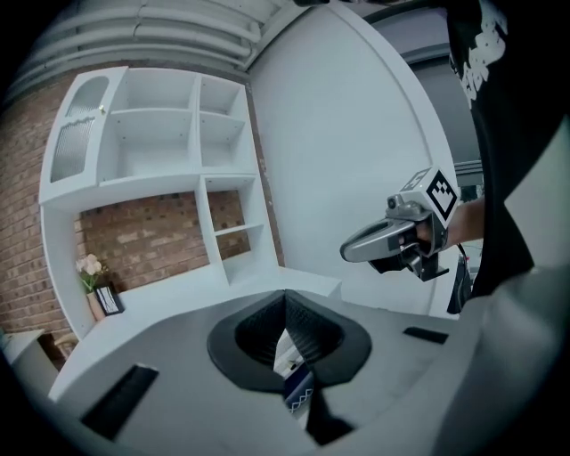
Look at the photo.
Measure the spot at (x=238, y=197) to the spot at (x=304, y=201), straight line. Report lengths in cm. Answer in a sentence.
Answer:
Taking depth into account, the spot at (x=238, y=197) and the spot at (x=304, y=201) are 46.7 centimeters apart.
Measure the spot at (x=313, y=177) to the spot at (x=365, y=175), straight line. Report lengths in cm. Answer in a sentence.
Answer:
Taking depth into account, the spot at (x=313, y=177) and the spot at (x=365, y=175) are 31.3 centimeters apart.
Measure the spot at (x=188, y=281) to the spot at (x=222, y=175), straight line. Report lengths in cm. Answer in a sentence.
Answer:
Taking depth into account, the spot at (x=188, y=281) and the spot at (x=222, y=175) are 57.6 centimeters apart.
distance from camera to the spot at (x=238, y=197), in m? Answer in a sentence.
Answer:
From where the picture was taken, the spot at (x=238, y=197) is about 0.925 meters away.
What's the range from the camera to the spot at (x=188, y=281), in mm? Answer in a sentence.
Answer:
From the viewpoint of this photo, the spot at (x=188, y=281) is 599 millimeters away.
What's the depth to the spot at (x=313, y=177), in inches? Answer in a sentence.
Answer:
Seen from the camera, the spot at (x=313, y=177) lies at a depth of 31.5 inches.
